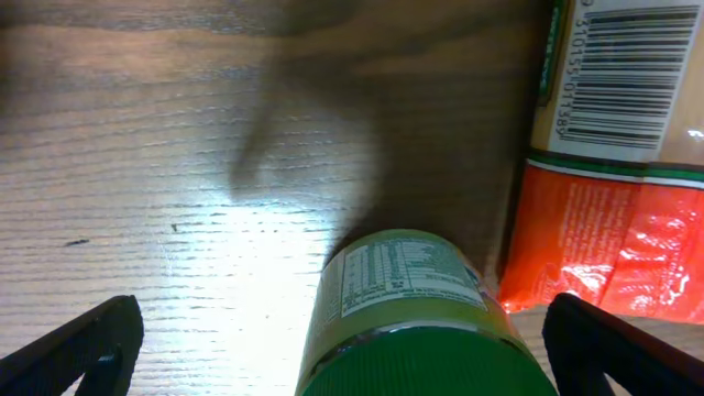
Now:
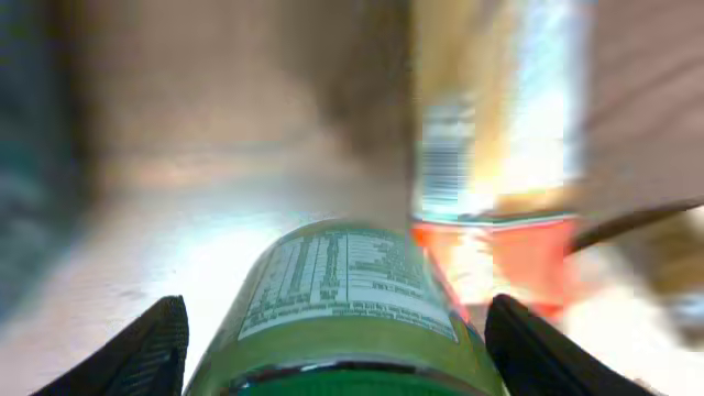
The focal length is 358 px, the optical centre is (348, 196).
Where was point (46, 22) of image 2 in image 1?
out of view
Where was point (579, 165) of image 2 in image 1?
out of view
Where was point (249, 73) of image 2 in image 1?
out of view
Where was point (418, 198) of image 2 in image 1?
[547, 131]
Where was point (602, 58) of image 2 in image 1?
out of view
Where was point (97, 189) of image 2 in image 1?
[19, 79]
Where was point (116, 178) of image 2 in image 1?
[48, 63]
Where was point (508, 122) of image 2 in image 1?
out of view
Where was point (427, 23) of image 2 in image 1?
out of view
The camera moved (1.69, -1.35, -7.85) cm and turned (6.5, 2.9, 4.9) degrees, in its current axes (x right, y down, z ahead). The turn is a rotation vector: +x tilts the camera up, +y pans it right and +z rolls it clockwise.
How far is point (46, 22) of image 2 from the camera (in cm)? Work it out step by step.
Match in image 1: out of view, so can't triangulate
Depth ≈ 18.6 cm
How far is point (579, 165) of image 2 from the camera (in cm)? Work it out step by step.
Match in image 1: out of view, so can't triangulate
Depth ≈ 21.2 cm
